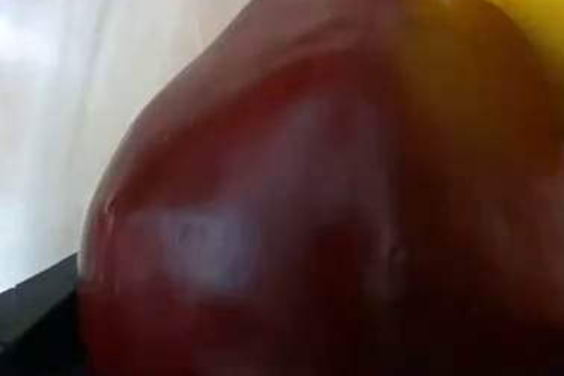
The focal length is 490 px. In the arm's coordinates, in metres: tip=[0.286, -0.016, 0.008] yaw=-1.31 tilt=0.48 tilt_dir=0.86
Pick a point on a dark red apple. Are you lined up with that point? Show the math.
Dark red apple: pixel (337, 202)
Where the gripper would land: (311, 247)
Gap right in the image ≈ 0.014 m
Gap up in the image ≈ 0.012 m
Image right, in the arm's axes = (cos(yaw), sin(yaw)) = (cos(-1.31), sin(-1.31)) = (0.258, -0.966)
Image up, in the arm's axes = (-sin(yaw), cos(yaw)) = (0.966, 0.258)
Move = gap right · image right + gap up · image up = 0.014 · (0.258, -0.966) + 0.012 · (0.966, 0.258) = (0.015, -0.010) m
Target = tip + move = (0.286, -0.016) + (0.015, -0.010) = (0.301, -0.026) m
Length of the move = √(0.015² + (-0.010)²) = 0.018 m
Lined up (within 0.02 m)? 0.018 < 0.02, so yes
